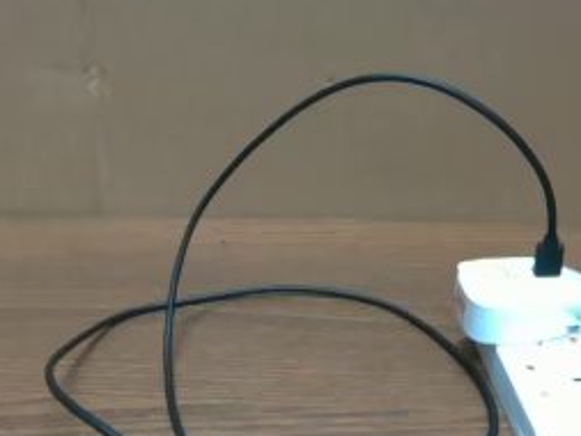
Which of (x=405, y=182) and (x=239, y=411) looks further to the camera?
(x=405, y=182)

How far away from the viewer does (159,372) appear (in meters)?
0.427

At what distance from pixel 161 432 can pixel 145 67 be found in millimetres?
312

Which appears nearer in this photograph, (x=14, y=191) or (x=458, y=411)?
(x=458, y=411)

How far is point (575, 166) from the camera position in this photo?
0.603 m

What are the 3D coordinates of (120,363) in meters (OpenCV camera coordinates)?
(-0.101, 0.087, 0.436)

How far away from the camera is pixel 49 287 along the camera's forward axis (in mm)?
518

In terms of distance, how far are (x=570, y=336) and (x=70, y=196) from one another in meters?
0.416

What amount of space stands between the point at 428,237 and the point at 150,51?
26.2 cm

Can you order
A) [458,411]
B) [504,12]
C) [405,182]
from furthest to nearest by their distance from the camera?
1. [405,182]
2. [504,12]
3. [458,411]

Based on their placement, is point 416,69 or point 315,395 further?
point 416,69

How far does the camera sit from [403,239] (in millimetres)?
590

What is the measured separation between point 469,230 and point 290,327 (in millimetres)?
207

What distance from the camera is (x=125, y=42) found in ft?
1.903

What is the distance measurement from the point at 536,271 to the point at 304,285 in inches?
6.49

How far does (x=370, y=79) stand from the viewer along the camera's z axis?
558 mm

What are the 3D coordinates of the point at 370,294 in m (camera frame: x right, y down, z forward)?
(0.054, 0.053, 0.509)

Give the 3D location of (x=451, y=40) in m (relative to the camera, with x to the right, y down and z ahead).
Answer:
(0.119, -0.132, 0.569)

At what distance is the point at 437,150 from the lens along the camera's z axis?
603 millimetres

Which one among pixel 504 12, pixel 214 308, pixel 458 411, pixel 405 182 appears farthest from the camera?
pixel 405 182

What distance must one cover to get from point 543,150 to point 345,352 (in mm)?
261

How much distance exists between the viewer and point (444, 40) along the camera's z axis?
0.569 m

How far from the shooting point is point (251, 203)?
24.75 inches
